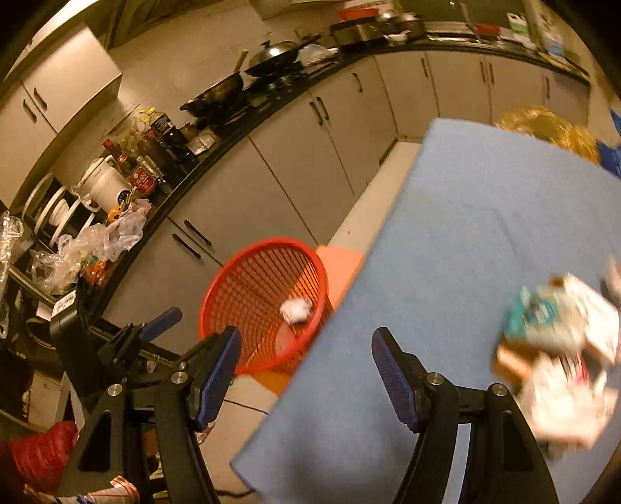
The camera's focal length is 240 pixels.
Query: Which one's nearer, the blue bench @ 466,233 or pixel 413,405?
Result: pixel 413,405
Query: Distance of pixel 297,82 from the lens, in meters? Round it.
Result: 0.83
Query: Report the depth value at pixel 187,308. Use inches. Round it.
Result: 30
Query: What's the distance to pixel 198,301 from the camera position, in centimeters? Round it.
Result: 79
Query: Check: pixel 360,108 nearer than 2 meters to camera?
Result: yes
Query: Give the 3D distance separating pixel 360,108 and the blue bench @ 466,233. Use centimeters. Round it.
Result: 123
